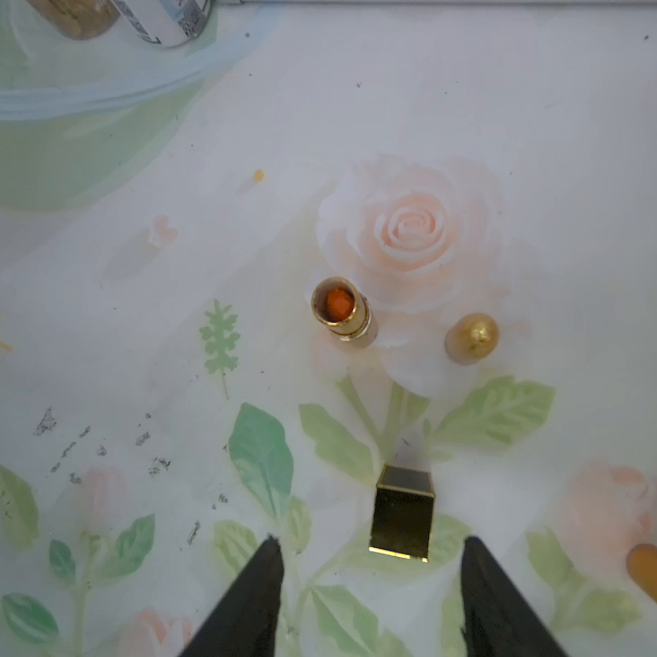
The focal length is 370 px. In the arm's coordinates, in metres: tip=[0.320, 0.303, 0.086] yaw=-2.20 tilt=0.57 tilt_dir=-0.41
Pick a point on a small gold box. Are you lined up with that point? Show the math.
Small gold box: at (403, 507)
Going straight down, the gripper lands at: (388, 500)
Error right in the image ≈ 0.006 m
Error up in the image ≈ -0.002 m
Image right, in the arm's axes = (cos(yaw), sin(yaw)) = (cos(-2.20), sin(-2.20)) = (-0.589, -0.808)
Image up, in the arm's axes = (-sin(yaw), cos(yaw)) = (0.808, -0.589)
Move = error right × image right + error up × image up = 0.006 × (-0.589, -0.808) + (-0.002) × (0.808, -0.589) = (-0.005, -0.004) m
Target = tip + move = (0.320, 0.303) + (-0.005, -0.004) = (0.315, 0.299) m
Length of the move = √((-0.005)² + (-0.004)²) = 0.006 m
Lined up (within 0.02 m)? 0.006 < 0.02, so yes
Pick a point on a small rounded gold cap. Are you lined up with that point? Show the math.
Small rounded gold cap: at (473, 338)
Going straight down, the gripper lands at: (388, 500)
Error right in the image ≈ 0.033 m
Error up in the image ≈ 0.057 m
Image right, in the arm's axes = (cos(yaw), sin(yaw)) = (cos(-2.20), sin(-2.20)) = (-0.589, -0.808)
Image up, in the arm's axes = (-sin(yaw), cos(yaw)) = (0.808, -0.589)
Move = error right × image right + error up × image up = 0.033 × (-0.589, -0.808) + 0.057 × (0.808, -0.589) = (0.027, -0.060) m
Target = tip + move = (0.320, 0.303) + (0.027, -0.060) = (0.347, 0.243) m
Length of the move = √(0.027² + (-0.060)²) = 0.066 m
Lined up (within 0.02 m)? 0.066 ≥ 0.02, so no
